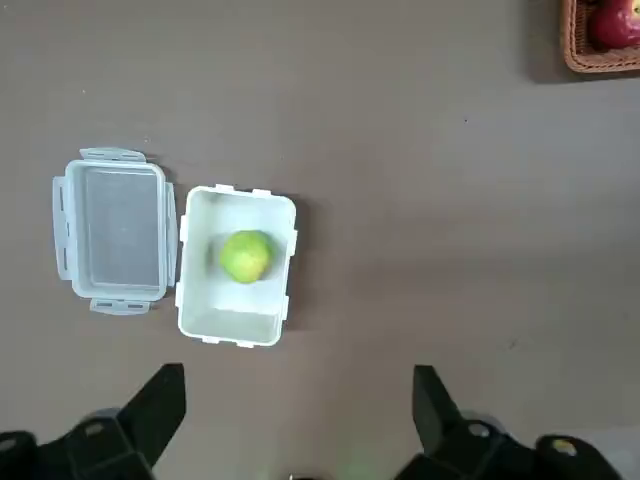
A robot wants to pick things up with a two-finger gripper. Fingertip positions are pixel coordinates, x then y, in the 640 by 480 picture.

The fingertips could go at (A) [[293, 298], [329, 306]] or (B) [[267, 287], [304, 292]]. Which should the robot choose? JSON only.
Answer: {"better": "B", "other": "finger_hits_object"}

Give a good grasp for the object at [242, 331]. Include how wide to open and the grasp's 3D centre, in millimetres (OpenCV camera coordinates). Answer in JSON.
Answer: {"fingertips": [[268, 273], [302, 287]], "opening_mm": 54, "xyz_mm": [-54, 52, 581]}

